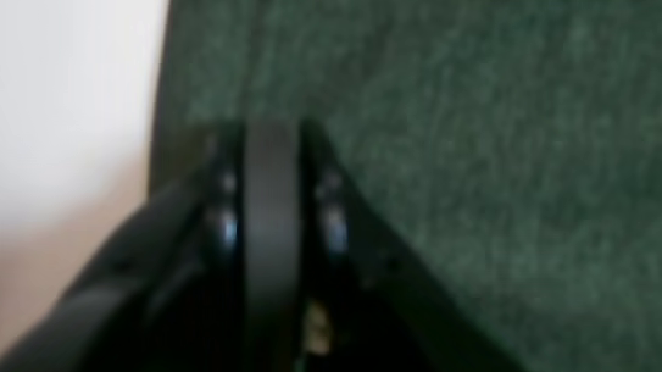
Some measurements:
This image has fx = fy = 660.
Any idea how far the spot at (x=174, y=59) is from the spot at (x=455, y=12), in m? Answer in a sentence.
The spot at (x=174, y=59) and the spot at (x=455, y=12) are 0.052 metres apart.
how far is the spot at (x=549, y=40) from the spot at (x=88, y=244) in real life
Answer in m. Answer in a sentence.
The straight-line distance between the spot at (x=88, y=244) and the spot at (x=549, y=40) is 0.093 metres.
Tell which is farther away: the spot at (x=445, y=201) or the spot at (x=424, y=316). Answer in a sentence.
Of the spot at (x=445, y=201) and the spot at (x=424, y=316), the one farther from the camera is the spot at (x=445, y=201).
